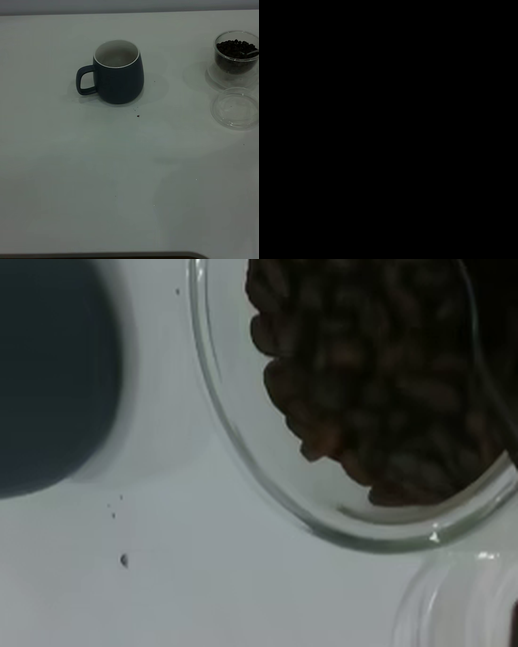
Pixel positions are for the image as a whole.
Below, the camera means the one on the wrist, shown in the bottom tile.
Input: What's the distance to the spot at [212, 348] from the camera position, in centimetres? A rough figure will do. Just the number.
Output: 23
Input: Tell me if the spot at [366, 595] is farther away than the spot at [130, 357].
Output: no
Input: how far away is the spot at [405, 575] from the camera in this shot
Give it in centimetres. A rough figure will do. Just the number.
Output: 29
Input: So how far away from us is the spot at [467, 499] in this picture, in centimetres? A rough figure will do. Just the number.
Output: 18
Input: How far is the spot at [27, 356] from me, looking through this camera, in centimetres? A rough figure will do. Just the number.
Output: 34
Input: In this photo, does the spot at [367, 306] lie less than 10 centimeters from the point the shot was taken from?
Output: no
